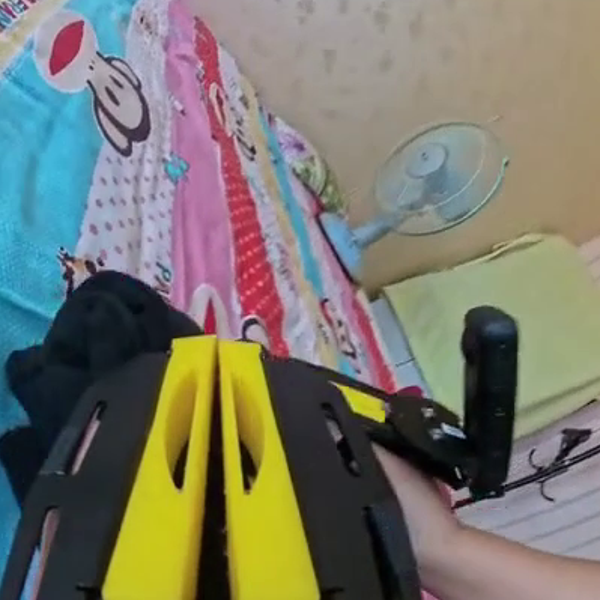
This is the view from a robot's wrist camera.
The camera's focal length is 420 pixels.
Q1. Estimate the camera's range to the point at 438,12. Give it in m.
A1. Approx. 1.48 m.

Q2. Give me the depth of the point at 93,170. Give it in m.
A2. Approx. 0.36 m.

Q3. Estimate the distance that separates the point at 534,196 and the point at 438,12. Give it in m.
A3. Approx. 1.41 m.

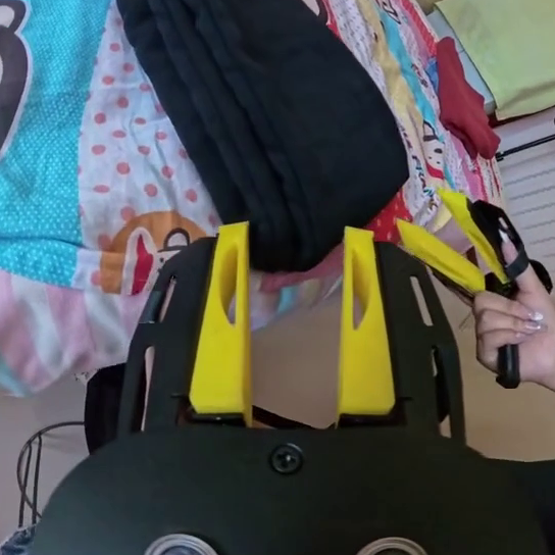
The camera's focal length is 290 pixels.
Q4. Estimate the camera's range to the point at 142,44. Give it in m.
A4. Approx. 0.17 m.

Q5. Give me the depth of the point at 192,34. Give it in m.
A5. Approx. 0.16 m.

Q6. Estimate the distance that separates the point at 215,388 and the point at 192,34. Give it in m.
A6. Approx. 0.23 m.

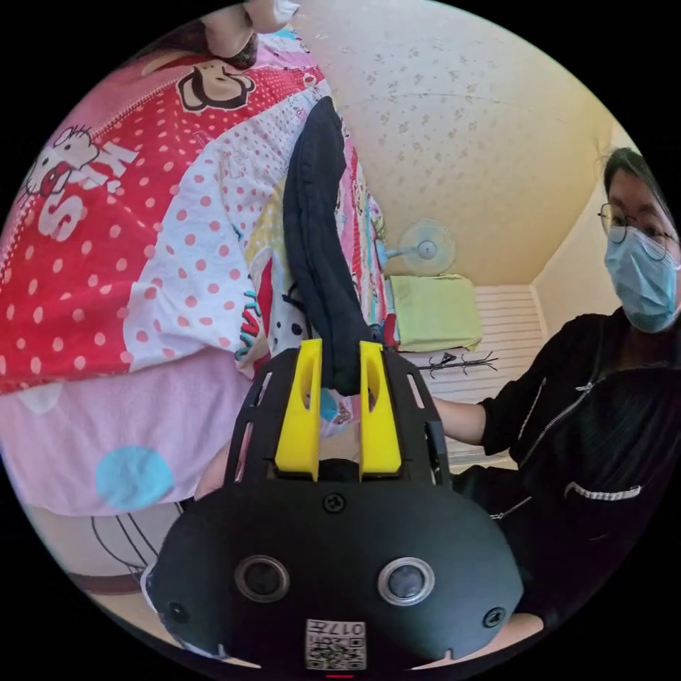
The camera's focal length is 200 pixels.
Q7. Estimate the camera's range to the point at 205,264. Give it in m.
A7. Approx. 0.15 m.

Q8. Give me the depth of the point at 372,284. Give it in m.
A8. Approx. 1.25 m.

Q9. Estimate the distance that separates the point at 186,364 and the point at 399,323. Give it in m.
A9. Approx. 2.78 m.

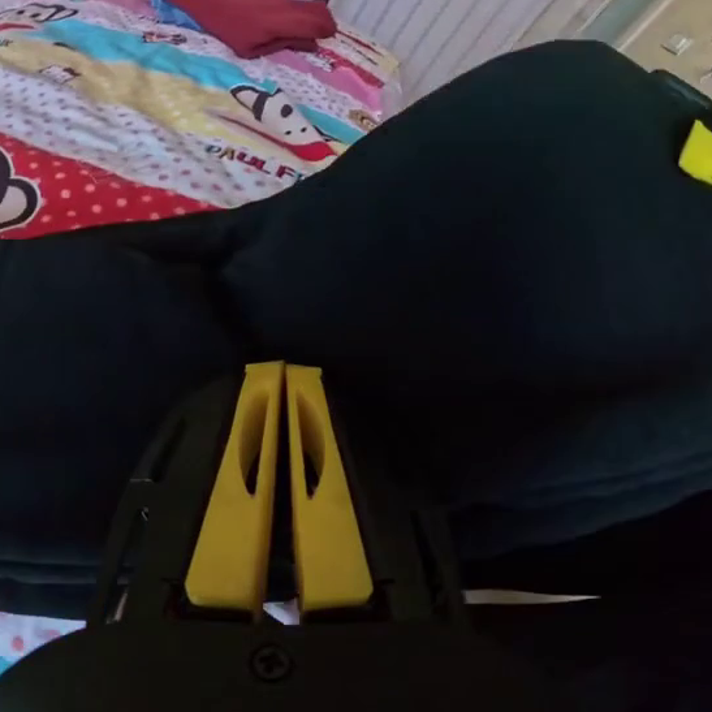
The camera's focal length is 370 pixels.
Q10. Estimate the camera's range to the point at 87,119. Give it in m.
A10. Approx. 0.29 m.

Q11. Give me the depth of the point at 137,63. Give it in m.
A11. Approx. 0.39 m.

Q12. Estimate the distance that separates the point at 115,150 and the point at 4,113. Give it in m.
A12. Approx. 0.17 m.

